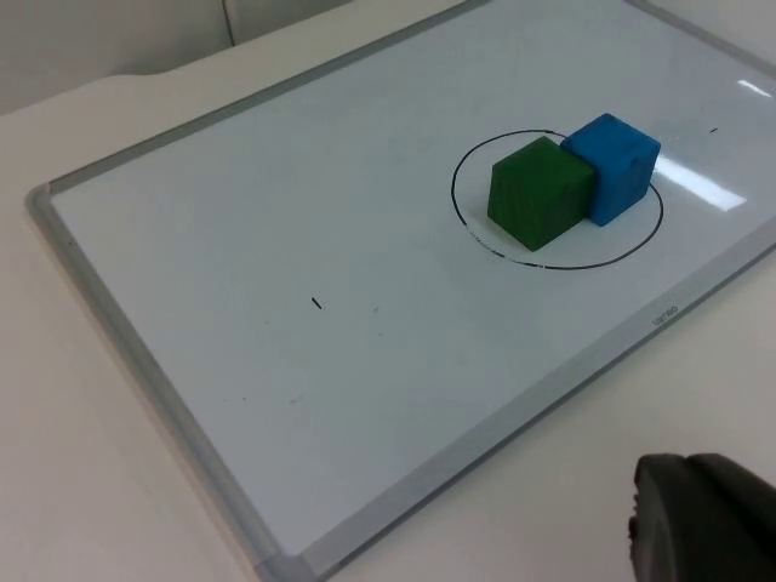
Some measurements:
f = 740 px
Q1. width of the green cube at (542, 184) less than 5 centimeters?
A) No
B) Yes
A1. A)

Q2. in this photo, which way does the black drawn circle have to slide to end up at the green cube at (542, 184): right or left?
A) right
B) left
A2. B)

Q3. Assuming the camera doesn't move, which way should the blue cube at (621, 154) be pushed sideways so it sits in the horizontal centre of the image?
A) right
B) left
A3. B)

